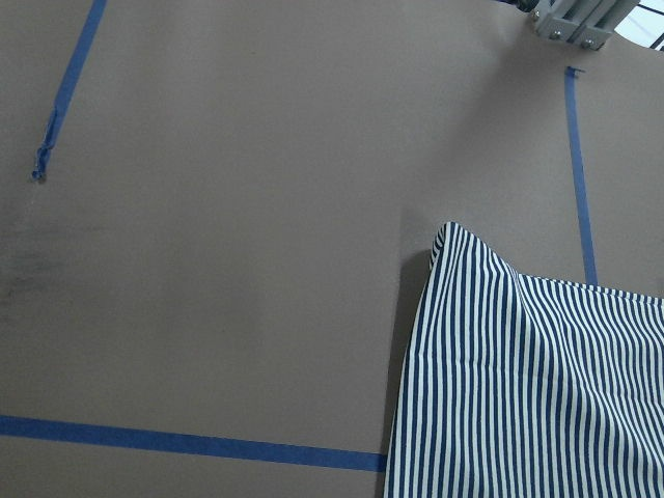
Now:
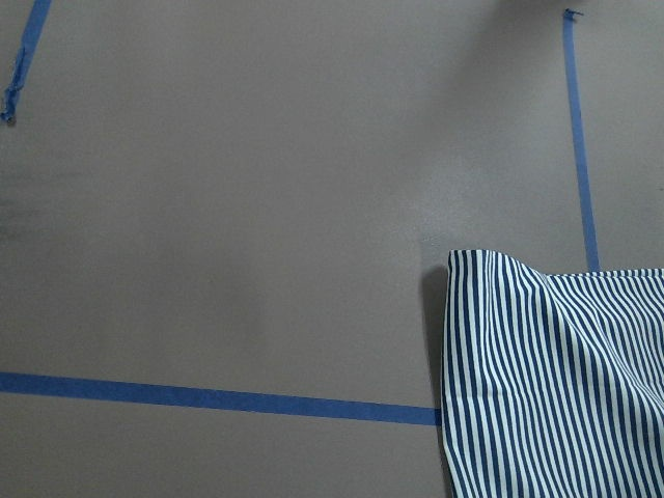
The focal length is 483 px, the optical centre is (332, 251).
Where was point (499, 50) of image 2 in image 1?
[502, 106]
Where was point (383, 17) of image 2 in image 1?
[391, 76]
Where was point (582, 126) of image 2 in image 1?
[584, 178]
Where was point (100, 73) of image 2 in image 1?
[125, 132]
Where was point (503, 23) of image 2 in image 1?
[506, 80]
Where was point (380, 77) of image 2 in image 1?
[387, 133]
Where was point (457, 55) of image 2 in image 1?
[461, 112]
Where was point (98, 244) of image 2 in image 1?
[117, 294]
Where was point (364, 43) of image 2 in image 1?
[373, 101]
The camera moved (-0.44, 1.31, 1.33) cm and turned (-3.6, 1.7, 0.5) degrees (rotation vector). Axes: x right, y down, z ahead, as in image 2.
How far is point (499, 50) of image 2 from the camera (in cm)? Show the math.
Match in image 1: (502, 106)
Lens distortion: small
Corrected for the turn = (502, 106) rotated by (3.6, -1.7, -0.5) degrees = (488, 72)
Shift in y = 72 - 50 = 22 px
Pixels from centre = 72 - 251 = -179 px
Depth = (focal length * move down - pixels from centre * move ahead) / shift = (483 * 1.31 - (-179) * 1.33) / 22 = (632.73 - (-238.07)) / 22 = 870.8 / 22 = 39.6 cm
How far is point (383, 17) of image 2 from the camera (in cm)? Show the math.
Match in image 1: (391, 76)
Lens distortion: small
Corrected for the turn = (391, 76) rotated by (3.6, -1.7, -0.5) degrees = (376, 41)
Shift in y = 41 - 17 = 24 px
Pixels from centre = 41 - 251 = -210 px
Depth = (focal length * move down - pixels from centre * move ahead) / shift = (483 * 1.31 - (-210) * 1.33) / 24 = (632.73 - (-279.3)) / 24 = 912.03 / 24 = 38.0 cm
